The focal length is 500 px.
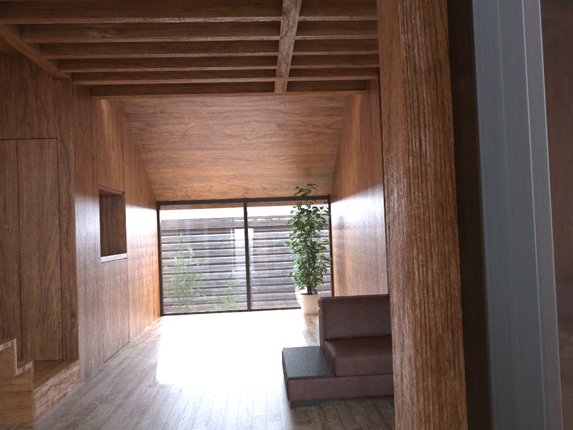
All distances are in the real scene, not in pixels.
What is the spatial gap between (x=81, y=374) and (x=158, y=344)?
1.19m

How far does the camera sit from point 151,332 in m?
5.59

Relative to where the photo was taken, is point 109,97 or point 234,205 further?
point 234,205

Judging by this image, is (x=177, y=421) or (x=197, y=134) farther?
(x=197, y=134)

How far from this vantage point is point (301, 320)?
5.95 m

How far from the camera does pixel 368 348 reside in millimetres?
3124

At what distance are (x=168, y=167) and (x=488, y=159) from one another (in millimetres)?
5977

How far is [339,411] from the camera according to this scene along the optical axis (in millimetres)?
2919

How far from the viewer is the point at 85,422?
2911 mm

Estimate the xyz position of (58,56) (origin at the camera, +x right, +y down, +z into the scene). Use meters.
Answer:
(-1.57, -1.07, 3.29)

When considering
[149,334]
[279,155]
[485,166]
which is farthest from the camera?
[279,155]

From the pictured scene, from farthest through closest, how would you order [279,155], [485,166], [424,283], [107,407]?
[279,155], [107,407], [424,283], [485,166]

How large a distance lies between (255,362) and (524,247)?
152 inches

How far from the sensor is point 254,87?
14.2 feet

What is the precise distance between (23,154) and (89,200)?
0.60 metres

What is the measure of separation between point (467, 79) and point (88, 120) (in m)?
4.15

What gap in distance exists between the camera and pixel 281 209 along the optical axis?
22.6ft

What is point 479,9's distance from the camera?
0.50m

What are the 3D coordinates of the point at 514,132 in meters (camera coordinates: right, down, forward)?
(0.21, -0.08, 0.48)

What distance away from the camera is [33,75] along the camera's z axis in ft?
12.4

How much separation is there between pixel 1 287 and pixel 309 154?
12.0ft

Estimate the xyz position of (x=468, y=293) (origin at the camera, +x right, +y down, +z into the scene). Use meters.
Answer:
(0.19, 0.08, 0.53)

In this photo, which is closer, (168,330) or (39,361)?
(39,361)
